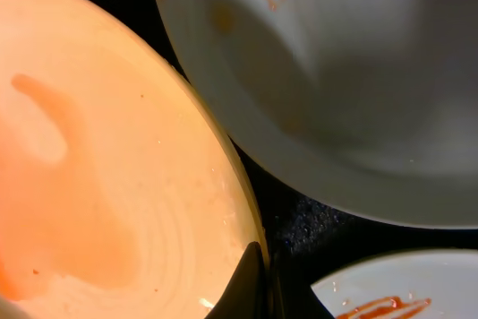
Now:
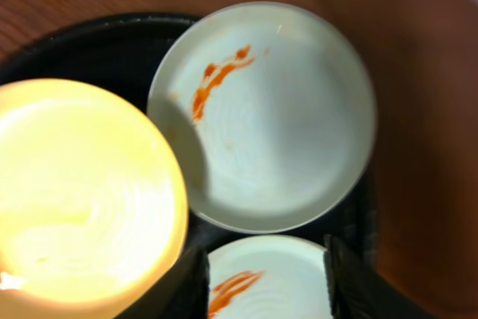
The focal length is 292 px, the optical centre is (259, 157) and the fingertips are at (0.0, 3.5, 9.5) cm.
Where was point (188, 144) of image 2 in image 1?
[256, 34]
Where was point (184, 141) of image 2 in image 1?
[248, 28]
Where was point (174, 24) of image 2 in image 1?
out of view
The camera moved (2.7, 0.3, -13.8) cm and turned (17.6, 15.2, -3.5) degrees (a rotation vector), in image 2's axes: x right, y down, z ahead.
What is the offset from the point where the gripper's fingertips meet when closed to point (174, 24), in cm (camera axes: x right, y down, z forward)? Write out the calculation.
Same point in image 1: out of view, so can't triangulate
Depth: about 24.6 cm
Right of the camera: about -7.3 cm
Down from the camera: about -11.3 cm
From the fingertips = (right, down, depth) - fingertips = (-7.3, -11.3, 24.6) - (0.0, 3.5, 9.5) = (-7.3, -14.8, 15.1) cm
Between the fingers? no
